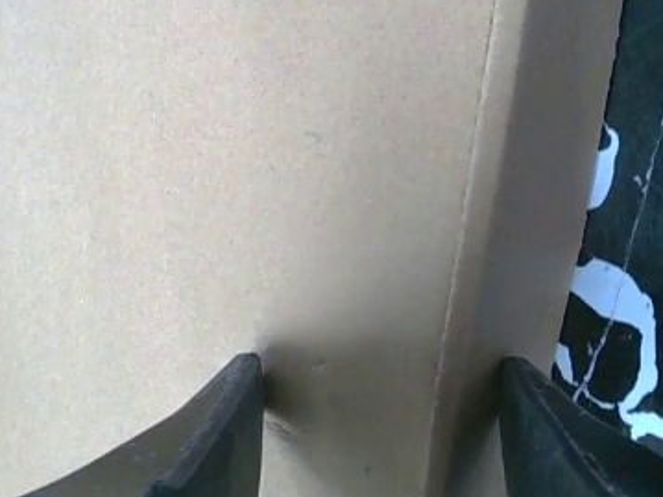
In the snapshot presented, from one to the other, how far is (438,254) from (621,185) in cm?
6.3

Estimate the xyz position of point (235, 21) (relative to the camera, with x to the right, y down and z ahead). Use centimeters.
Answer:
(-1.9, -4.5, 14.7)

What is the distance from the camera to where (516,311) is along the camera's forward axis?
13.7 cm

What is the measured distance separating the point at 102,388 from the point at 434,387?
8.9 centimetres

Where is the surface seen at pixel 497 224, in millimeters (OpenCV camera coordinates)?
(29, -4, 122)

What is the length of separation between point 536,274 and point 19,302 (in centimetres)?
13.2

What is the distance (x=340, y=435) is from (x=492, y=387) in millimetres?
30

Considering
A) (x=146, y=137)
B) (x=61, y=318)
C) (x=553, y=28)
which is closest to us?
(x=553, y=28)

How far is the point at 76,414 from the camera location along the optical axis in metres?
0.18

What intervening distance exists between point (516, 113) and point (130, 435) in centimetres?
11.5

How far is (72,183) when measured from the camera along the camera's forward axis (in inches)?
6.99

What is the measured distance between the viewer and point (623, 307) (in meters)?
0.16

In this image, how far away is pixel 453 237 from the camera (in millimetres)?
122

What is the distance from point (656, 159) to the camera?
15.7cm

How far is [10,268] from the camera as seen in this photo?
0.19 m

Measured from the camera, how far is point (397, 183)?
0.13 meters

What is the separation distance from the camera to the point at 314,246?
0.14 m

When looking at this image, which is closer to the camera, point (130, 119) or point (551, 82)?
point (551, 82)

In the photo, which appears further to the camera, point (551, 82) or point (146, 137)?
point (146, 137)

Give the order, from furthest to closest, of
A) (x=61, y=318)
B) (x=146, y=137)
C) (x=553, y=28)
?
1. (x=61, y=318)
2. (x=146, y=137)
3. (x=553, y=28)

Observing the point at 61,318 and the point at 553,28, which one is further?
the point at 61,318

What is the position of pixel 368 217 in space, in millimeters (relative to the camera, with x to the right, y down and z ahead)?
(7, -6, 131)
